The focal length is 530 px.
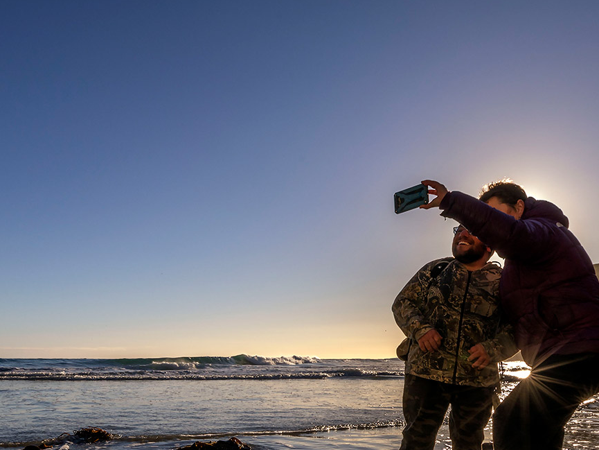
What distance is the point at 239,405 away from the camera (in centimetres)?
1021

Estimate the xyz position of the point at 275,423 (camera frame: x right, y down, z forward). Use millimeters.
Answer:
(-379, 3101, 7754)

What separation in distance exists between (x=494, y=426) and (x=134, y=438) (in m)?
4.68

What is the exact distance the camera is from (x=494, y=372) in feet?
10.3

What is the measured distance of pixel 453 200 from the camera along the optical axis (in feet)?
8.31

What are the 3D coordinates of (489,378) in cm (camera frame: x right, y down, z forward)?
(112, 94, 314)

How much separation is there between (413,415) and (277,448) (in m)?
2.83

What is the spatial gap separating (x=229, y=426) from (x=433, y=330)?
518cm

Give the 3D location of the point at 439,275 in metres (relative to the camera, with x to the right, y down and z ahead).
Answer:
(0.85, 0.35, 3.36)

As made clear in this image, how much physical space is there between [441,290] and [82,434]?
467 centimetres

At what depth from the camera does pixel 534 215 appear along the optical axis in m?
2.86

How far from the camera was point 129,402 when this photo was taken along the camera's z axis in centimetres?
1052

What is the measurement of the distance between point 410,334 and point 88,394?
1189 cm

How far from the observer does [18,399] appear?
10.8 m

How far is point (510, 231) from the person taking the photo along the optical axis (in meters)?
2.50

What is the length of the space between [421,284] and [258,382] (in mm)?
16431

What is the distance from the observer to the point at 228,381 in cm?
1918

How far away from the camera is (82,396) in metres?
11.9
